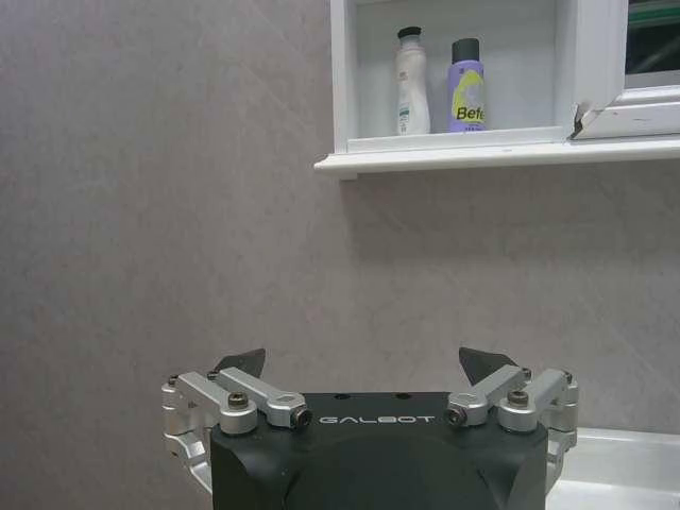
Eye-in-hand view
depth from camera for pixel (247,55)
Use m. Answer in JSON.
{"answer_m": 0.65}
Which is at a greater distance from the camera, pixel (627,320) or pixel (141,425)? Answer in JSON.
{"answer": "pixel (141,425)"}
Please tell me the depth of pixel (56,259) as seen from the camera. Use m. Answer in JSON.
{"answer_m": 0.78}
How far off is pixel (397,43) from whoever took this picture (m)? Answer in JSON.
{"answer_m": 0.59}
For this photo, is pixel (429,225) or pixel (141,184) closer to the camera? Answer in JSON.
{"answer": "pixel (429,225)"}
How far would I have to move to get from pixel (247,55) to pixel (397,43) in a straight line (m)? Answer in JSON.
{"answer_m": 0.23}
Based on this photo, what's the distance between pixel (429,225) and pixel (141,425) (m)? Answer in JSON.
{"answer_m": 0.63}
